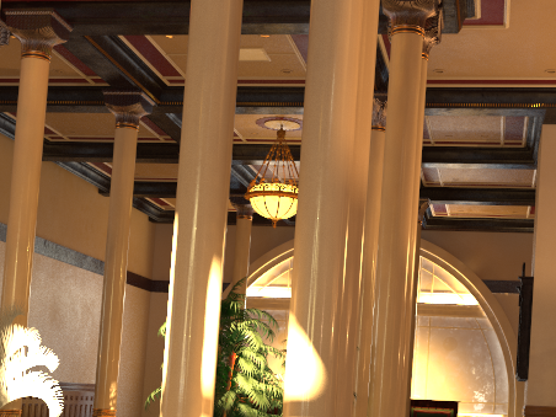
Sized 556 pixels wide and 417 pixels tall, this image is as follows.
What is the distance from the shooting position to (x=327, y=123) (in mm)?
7038

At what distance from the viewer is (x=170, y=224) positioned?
99.6ft

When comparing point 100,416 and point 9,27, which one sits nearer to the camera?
point 9,27

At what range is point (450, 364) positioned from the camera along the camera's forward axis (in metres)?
28.0

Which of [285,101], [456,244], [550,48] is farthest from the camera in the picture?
[456,244]

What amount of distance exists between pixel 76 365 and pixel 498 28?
565 inches

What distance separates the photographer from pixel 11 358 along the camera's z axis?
509 inches

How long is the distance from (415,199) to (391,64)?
161 cm

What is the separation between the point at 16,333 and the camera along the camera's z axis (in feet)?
42.1

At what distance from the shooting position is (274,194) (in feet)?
62.4

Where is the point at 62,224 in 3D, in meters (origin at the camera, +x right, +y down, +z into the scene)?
(-4.76, 0.39, 24.03)

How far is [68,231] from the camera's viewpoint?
24.4m

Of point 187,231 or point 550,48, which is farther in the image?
point 550,48

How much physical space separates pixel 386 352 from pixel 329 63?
5.05 m

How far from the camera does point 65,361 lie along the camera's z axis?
24293mm

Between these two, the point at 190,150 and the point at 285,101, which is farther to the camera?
the point at 285,101

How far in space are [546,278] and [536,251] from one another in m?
0.47

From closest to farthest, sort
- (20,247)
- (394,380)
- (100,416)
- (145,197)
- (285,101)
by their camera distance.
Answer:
(394,380) < (20,247) < (100,416) < (285,101) < (145,197)

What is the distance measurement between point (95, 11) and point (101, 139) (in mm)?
7866

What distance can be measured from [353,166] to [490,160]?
43.1ft

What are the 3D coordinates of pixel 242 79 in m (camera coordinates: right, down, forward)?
(-0.55, -1.98, 17.11)

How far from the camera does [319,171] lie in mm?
6991

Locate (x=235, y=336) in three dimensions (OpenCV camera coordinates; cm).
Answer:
(-29, 92, 765)
